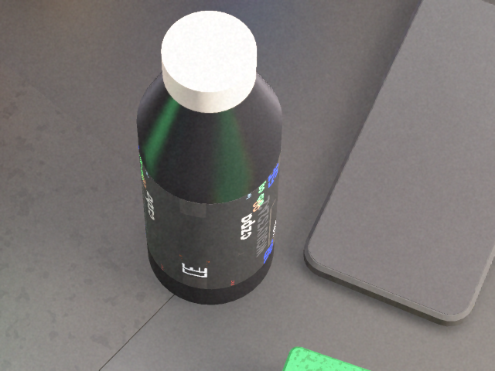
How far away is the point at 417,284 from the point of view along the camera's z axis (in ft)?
2.13

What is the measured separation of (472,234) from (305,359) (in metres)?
0.09

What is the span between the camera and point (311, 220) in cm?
67.0

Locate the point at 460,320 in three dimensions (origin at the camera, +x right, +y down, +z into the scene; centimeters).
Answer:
(8.1, 5.1, 64.6)

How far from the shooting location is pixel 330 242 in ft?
2.15

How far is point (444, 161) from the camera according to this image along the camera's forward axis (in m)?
0.67

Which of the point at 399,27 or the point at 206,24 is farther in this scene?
the point at 399,27

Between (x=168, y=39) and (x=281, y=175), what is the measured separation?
0.502ft

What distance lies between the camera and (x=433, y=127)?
26.81 inches

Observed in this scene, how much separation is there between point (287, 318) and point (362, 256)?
0.04m

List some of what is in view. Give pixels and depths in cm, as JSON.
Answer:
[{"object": "bottle", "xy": [209, 161], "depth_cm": 55.7}]

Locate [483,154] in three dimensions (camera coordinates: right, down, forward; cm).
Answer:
(9.4, -1.2, 67.6)

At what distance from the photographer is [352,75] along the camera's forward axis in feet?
2.30

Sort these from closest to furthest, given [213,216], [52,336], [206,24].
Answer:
[206,24] < [213,216] < [52,336]

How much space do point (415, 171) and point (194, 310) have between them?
0.10 meters

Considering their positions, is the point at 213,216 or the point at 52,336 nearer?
the point at 213,216

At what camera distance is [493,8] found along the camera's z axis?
707 millimetres

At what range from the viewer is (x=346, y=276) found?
651 millimetres
